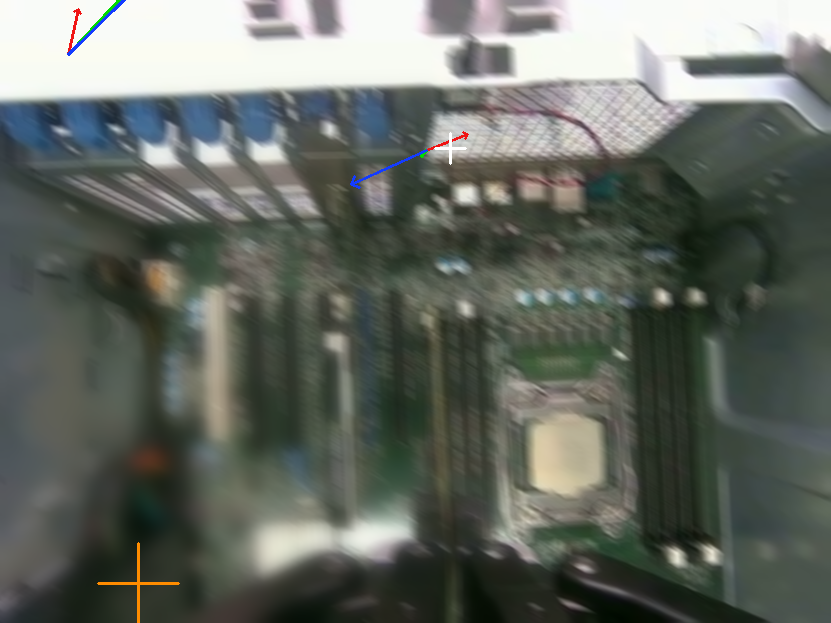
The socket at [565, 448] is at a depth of twelve inches.
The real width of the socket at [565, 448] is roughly three inches.
